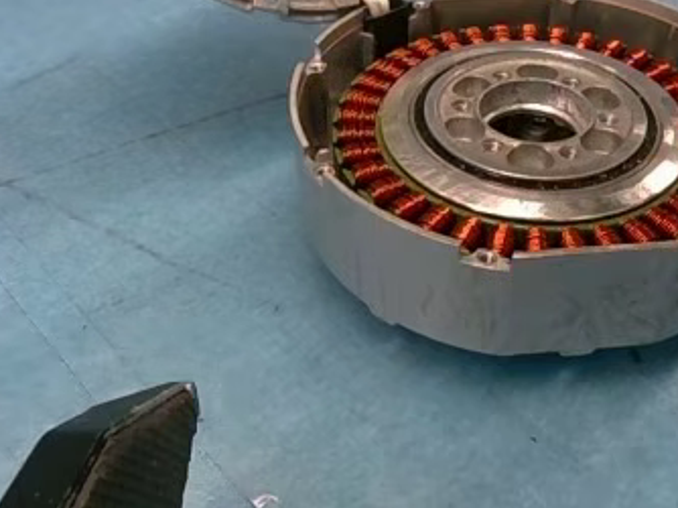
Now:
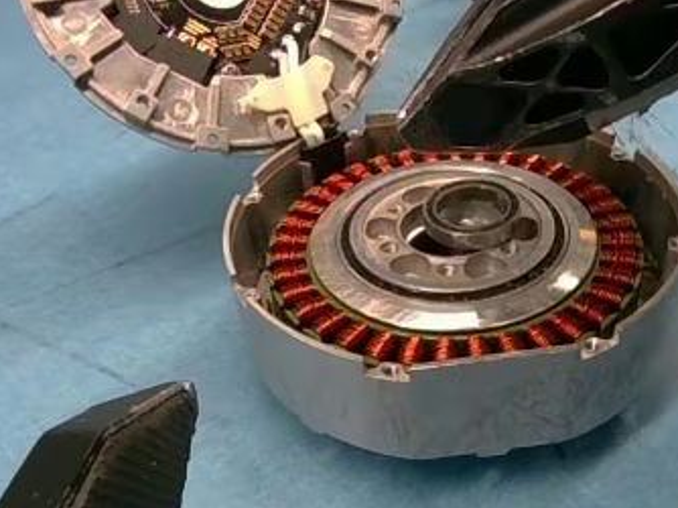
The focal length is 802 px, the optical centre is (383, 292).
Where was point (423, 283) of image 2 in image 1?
[508, 168]
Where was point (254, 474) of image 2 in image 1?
[314, 363]
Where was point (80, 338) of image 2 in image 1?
[114, 211]
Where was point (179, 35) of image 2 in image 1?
out of view
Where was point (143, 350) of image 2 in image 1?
[184, 228]
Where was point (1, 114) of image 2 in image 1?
out of view
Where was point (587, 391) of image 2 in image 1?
out of view
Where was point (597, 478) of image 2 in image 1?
[675, 384]
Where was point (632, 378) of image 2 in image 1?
out of view
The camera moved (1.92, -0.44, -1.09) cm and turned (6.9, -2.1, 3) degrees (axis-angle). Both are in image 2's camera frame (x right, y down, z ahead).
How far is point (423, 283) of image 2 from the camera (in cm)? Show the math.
Same point in image 1: (508, 168)
Lens distortion: small
With the camera's turn undone = (508, 168) rotated by (-6.9, 2.1, -3) degrees = (533, 258)
Shift in x = 533 - 423 = 110 px
Pixels from centre = 533 - 383 = 150 px
Depth = (focal length * move right - pixels from centre * move ahead) / shift = (802 * 1.92 - 150 * (-1.09)) / 110 = (1539.84 - (-163.5)) / 110 = 1703.34 / 110 = 15.5 cm
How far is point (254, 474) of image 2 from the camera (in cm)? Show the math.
Same point in image 1: (314, 363)
Lens distortion: small
With the camera's turn undone = (314, 363) rotated by (-6.9, 2.1, -3) degrees = (349, 464)
Shift in x = 349 - 254 = 95 px
Pixels from centre = 349 - 383 = -34 px
Depth = (focal length * move right - pixels from centre * move ahead) / shift = (802 * 1.92 - (-34) * (-1.09)) / 95 = (1539.84 - 37.06) / 95 = 1502.78 / 95 = 15.8 cm
